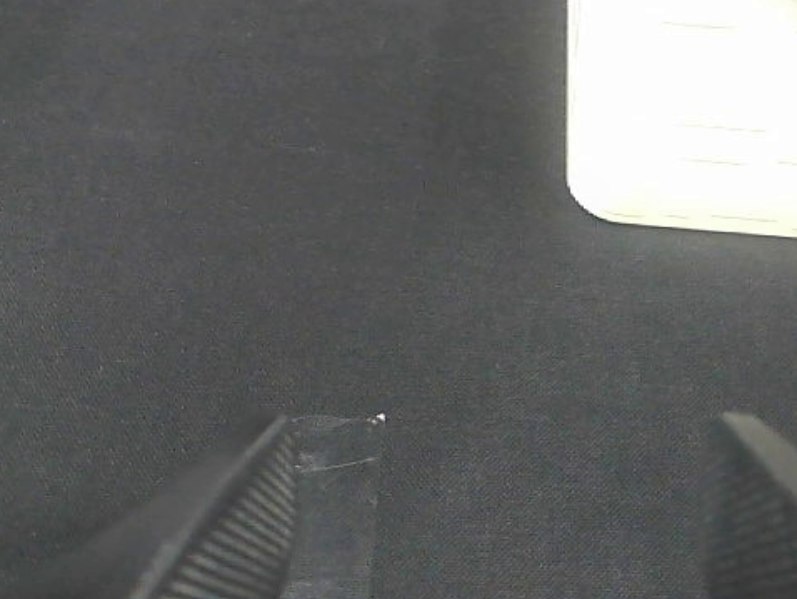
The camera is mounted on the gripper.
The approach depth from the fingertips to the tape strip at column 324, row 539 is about 19.6 cm.
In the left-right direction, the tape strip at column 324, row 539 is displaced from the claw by 7.2 cm left.
